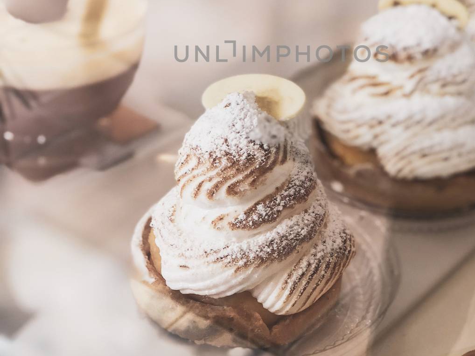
What's the distance to the white chocolate disc near (x=264, y=92) from the camera position? Answer: I'd say 43.8 centimeters.
Estimate the camera's range to point (x=420, y=210). Answer: Approximately 50.7 centimeters.
Estimate depth: point (x=130, y=291). Answer: The depth is 44.3 centimeters.
Estimate the distance from the camera to point (x=214, y=246). Answer: Close to 41.7 centimeters.
